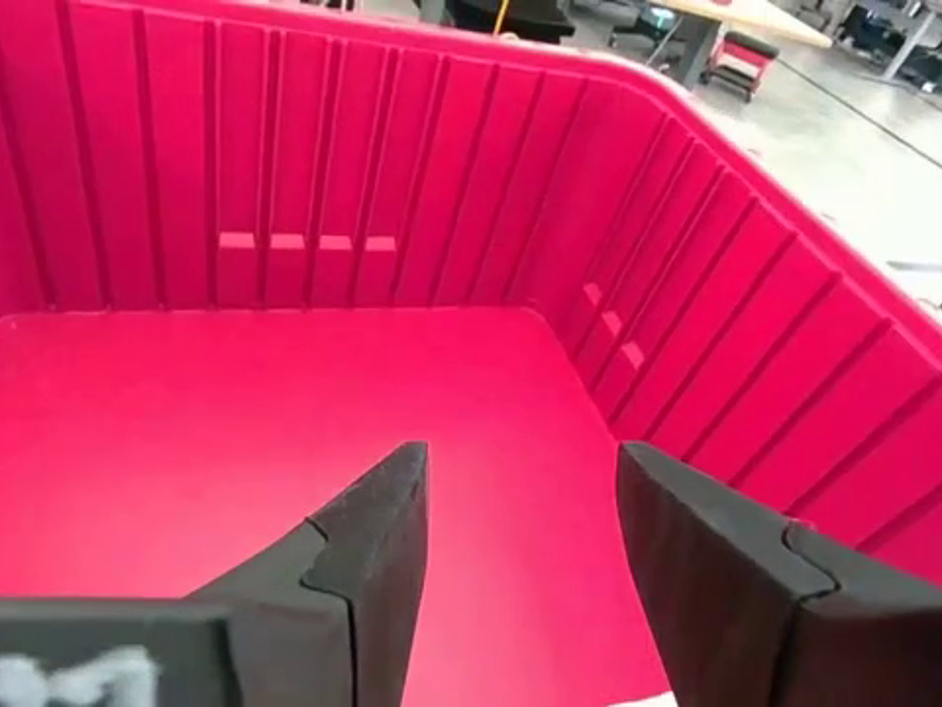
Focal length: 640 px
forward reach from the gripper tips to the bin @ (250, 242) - 0.305m.
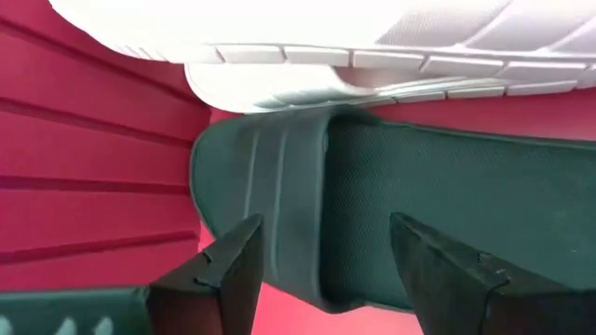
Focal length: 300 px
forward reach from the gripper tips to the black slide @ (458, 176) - 0.028m.
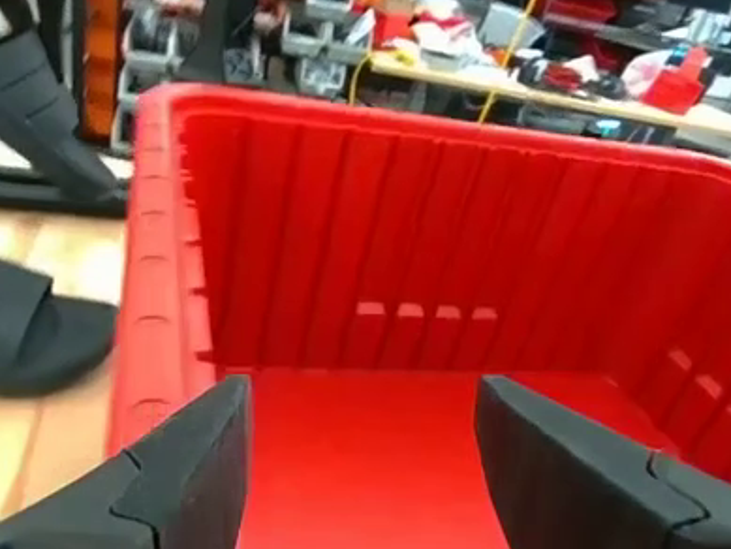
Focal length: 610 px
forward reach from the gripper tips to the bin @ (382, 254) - 0.332m.
